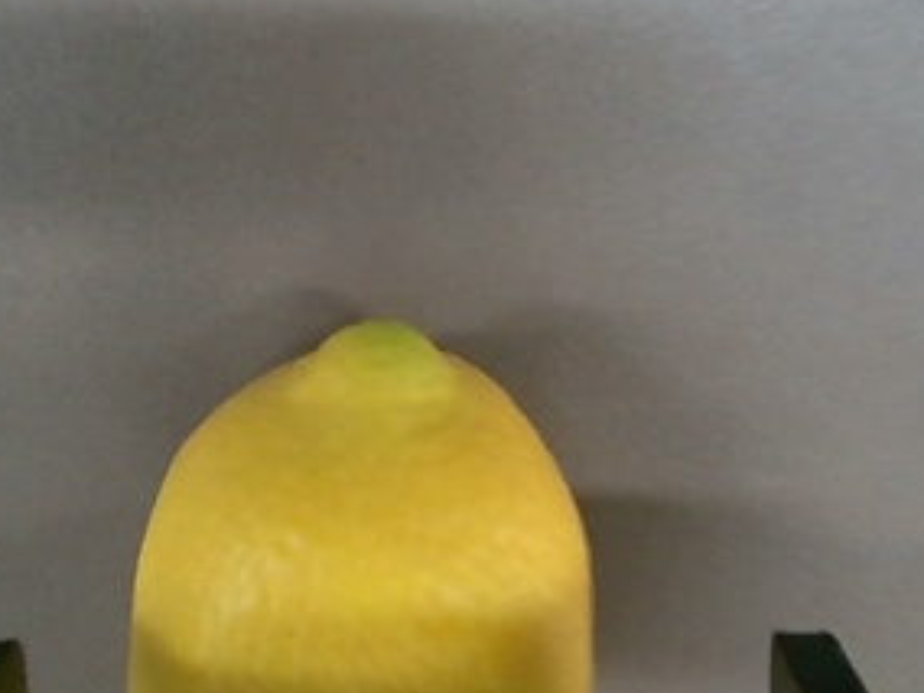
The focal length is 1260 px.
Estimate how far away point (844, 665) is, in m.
0.138
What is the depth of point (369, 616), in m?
0.137
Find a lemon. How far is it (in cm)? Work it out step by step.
Pixel: (362, 570)
Edges: (131, 649), (590, 649)
Span in pixels = 590 − 131 = 459 px
Physical span ≈ 5.4 cm
Depth = focal length × physical span ÷ span in pixels = 1260 × 5.4 ÷ 459 = 14.8 cm
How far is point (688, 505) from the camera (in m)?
0.189
